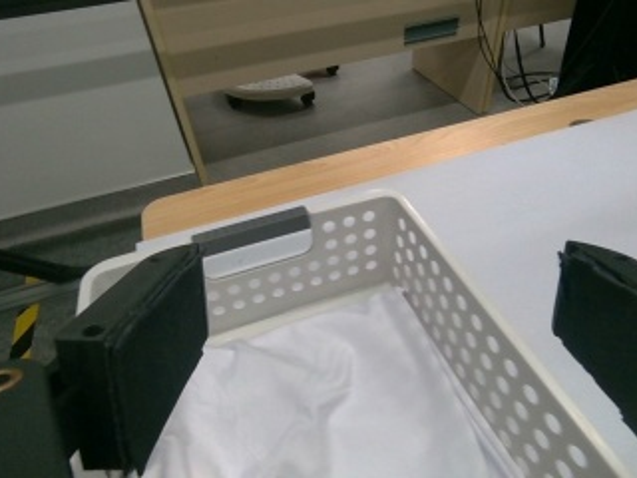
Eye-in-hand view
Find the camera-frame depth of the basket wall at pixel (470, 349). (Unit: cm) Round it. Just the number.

24

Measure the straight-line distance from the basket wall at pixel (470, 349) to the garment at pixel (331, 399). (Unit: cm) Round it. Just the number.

9

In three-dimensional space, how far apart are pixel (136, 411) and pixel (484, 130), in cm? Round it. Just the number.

56

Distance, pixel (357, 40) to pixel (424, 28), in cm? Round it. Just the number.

25

